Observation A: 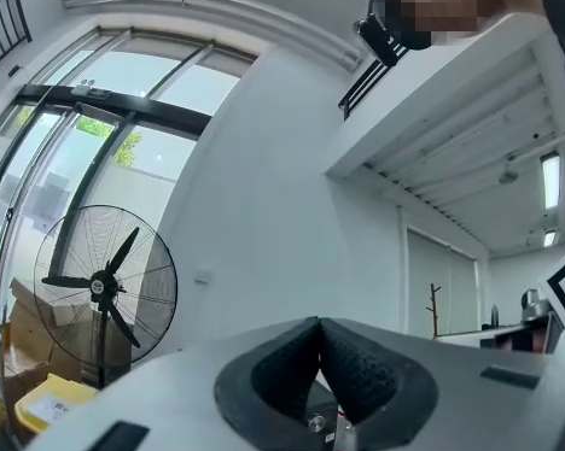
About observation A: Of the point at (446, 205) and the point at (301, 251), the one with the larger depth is the point at (446, 205).
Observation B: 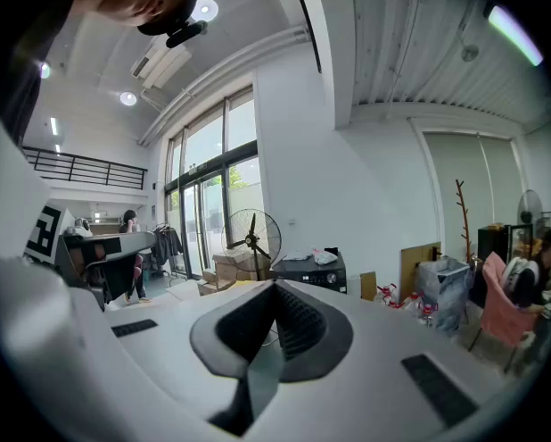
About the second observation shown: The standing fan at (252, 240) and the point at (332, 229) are 1.13 m apart.
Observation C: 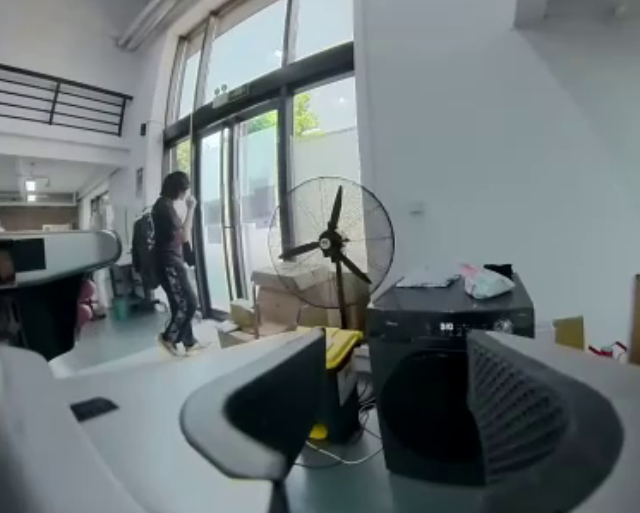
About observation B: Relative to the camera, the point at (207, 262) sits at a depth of 3.19 m.
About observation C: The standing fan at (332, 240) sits 1.72 m from the camera.
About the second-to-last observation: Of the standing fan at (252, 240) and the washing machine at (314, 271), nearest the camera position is the washing machine.
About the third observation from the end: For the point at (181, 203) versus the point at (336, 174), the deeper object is the point at (336, 174).
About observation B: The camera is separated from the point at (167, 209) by 4.02 m.
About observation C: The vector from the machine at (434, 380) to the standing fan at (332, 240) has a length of 1.07 m.
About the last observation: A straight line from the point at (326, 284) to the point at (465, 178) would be 1.41 m long.
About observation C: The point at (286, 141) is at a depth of 2.73 m.
